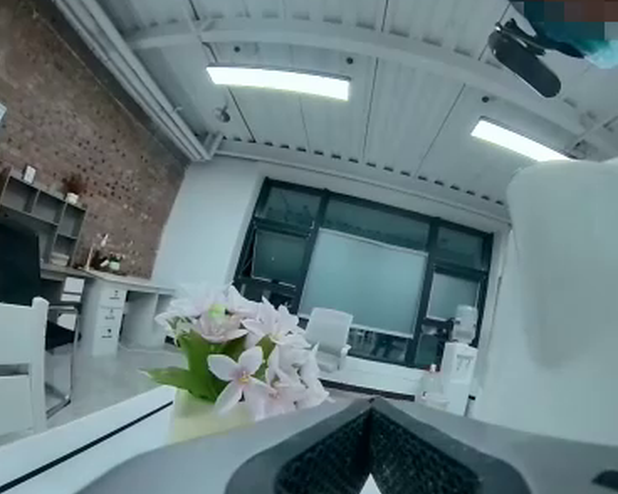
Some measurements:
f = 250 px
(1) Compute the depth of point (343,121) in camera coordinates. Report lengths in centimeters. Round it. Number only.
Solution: 258
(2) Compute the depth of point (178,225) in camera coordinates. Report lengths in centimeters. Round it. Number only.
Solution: 346
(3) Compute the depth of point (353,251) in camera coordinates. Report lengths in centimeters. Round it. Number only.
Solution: 340
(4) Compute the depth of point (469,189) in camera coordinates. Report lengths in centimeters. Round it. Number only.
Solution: 290
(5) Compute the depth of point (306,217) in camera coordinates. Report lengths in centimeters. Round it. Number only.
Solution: 361
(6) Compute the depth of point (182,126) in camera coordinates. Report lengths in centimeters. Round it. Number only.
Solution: 277
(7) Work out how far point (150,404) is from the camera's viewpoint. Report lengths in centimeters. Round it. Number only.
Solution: 36
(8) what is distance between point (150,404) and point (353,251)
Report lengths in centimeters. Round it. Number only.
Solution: 318
